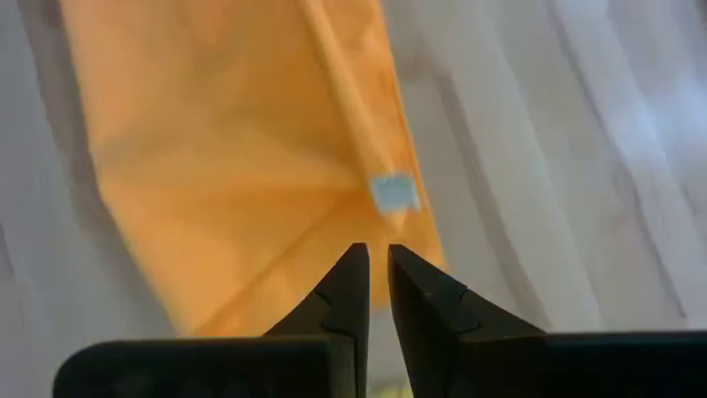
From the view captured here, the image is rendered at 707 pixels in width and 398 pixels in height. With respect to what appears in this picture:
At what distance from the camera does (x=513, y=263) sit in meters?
0.241

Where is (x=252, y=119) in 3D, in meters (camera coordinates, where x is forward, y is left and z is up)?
(0.232, 0.065, 0.051)

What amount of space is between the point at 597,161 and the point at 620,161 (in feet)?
0.057

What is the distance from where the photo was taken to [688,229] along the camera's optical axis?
0.251 metres

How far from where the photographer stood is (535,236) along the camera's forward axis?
244mm

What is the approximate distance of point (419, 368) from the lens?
79 mm

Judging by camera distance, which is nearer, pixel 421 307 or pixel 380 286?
pixel 421 307

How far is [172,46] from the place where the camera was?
0.768ft

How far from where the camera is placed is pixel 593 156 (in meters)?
0.251

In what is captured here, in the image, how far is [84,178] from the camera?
227mm

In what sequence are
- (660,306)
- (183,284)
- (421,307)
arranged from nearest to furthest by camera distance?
(421,307) → (183,284) → (660,306)

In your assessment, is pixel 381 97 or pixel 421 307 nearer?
pixel 421 307

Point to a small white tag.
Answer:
(393,194)

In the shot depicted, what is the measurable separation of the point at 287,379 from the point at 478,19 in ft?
0.918

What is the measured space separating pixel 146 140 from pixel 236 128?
2.26 inches

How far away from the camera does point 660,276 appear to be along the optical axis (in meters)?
0.247

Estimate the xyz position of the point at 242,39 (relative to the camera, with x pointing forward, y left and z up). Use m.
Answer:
(0.234, 0.072, 0.104)

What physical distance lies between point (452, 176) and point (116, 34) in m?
0.240
